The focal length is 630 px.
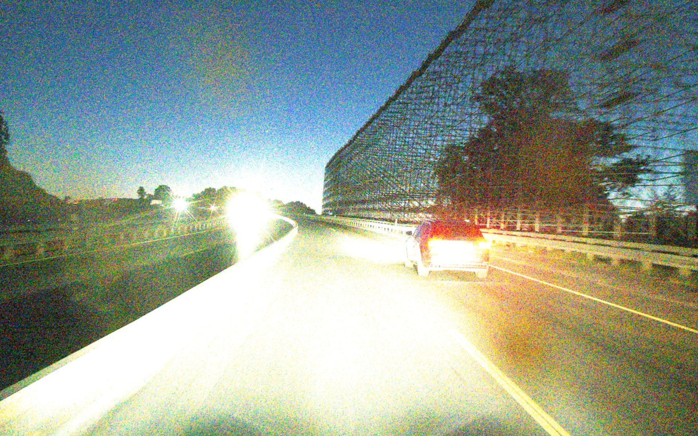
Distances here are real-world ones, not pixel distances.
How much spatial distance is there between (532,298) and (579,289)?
2.55 m

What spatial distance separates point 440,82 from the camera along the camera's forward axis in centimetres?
6113

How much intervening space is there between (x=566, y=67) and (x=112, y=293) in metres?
24.6

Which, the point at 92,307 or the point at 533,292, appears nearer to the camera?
the point at 92,307

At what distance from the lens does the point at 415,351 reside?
7277 mm

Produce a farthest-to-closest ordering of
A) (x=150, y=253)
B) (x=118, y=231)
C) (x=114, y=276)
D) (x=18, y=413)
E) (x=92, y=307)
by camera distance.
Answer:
(x=118, y=231) → (x=150, y=253) → (x=114, y=276) → (x=92, y=307) → (x=18, y=413)

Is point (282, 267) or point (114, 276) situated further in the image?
point (282, 267)

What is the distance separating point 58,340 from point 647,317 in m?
8.81

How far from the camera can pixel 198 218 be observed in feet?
152

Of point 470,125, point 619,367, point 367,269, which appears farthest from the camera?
point 470,125

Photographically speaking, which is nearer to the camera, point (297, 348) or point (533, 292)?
point (297, 348)

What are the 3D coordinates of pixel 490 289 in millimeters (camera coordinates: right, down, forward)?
(3203, 1531, 14282)

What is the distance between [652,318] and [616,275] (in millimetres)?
8428

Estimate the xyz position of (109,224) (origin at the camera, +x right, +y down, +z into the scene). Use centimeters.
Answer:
(-993, 27, 2622)

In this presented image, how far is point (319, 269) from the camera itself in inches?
699

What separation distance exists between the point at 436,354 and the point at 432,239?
823 cm

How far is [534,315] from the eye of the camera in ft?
34.0

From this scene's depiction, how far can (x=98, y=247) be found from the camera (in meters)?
25.0

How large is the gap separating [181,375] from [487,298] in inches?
299

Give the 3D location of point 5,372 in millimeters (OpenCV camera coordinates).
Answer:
(-3287, 1411, 6084)

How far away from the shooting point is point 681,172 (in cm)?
2477

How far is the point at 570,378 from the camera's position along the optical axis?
248 inches

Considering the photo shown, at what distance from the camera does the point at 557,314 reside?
1050 centimetres
